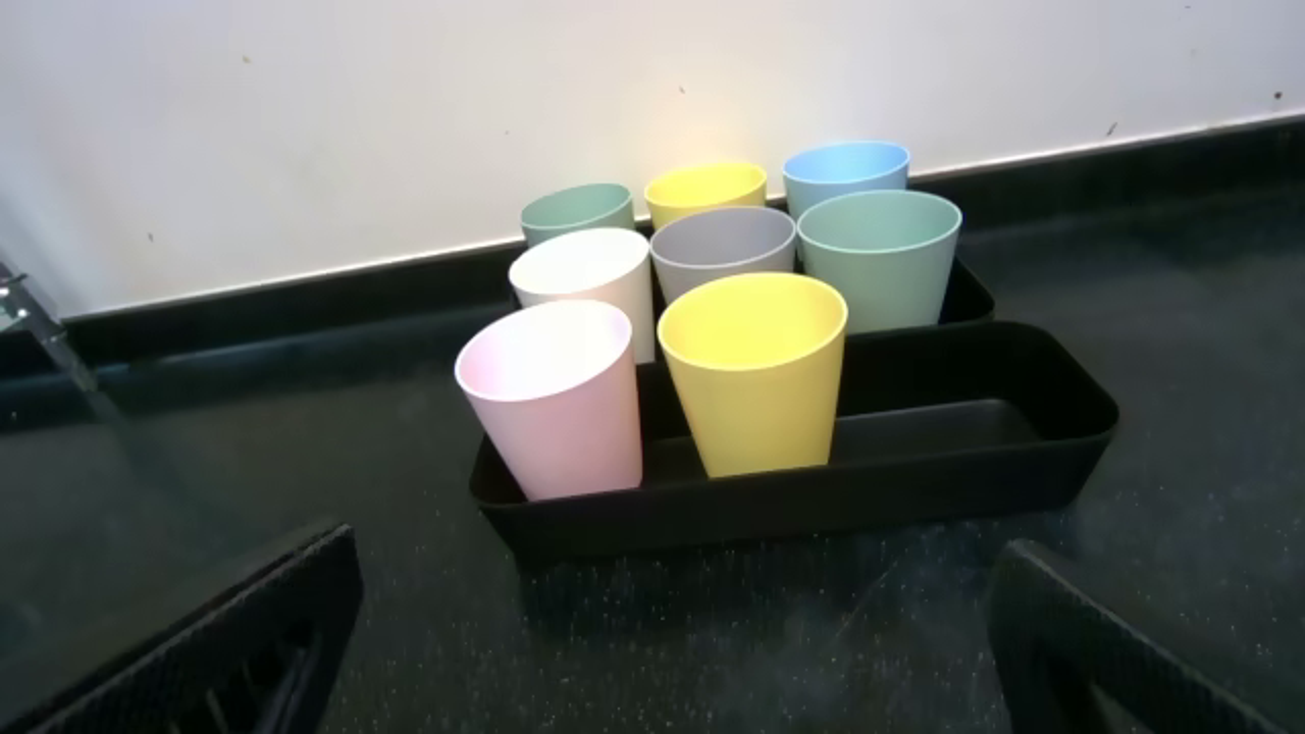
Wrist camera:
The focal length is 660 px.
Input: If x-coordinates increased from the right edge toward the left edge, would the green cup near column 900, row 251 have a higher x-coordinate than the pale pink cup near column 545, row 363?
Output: no
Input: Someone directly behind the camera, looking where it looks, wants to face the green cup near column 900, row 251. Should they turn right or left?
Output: right
